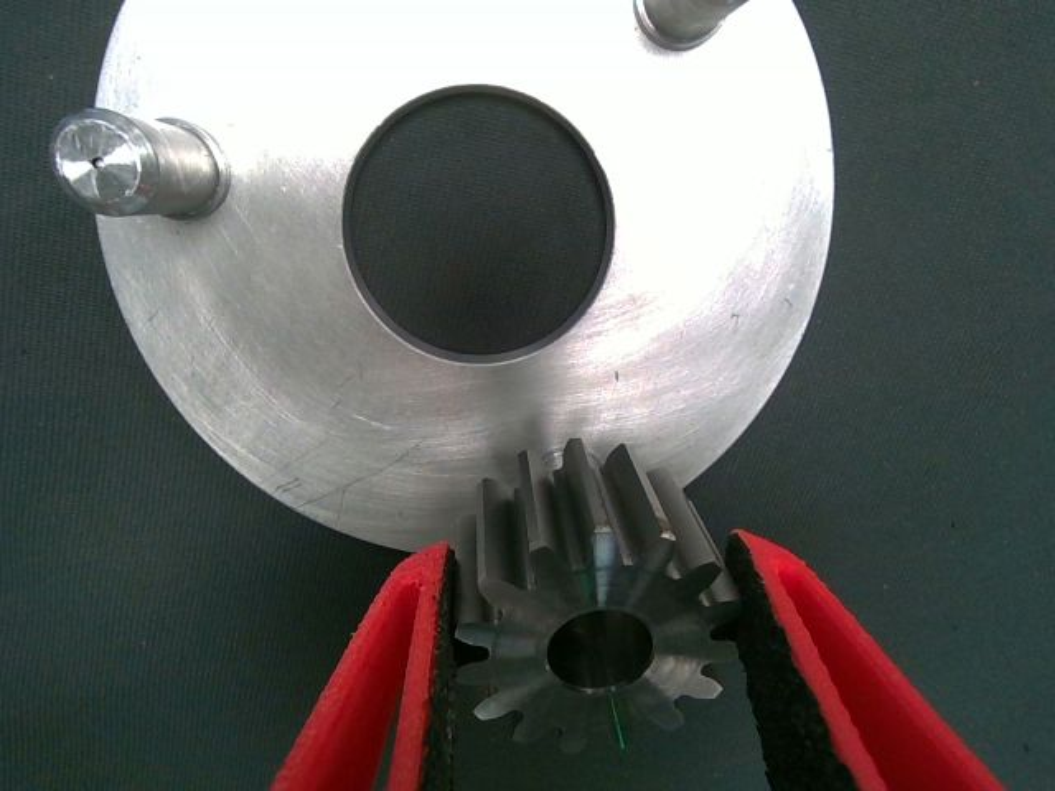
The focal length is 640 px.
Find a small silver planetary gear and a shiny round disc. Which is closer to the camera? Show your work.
Small silver planetary gear: pixel (592, 635), depth ≈ 9.1 cm
Shiny round disc: pixel (249, 379), depth ≈ 12.6 cm
Compare the depths: 9.1 < 12.6
Closer to the camera: small silver planetary gear
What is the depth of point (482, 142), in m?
0.119
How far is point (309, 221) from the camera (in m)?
0.118
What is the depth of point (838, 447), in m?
0.145
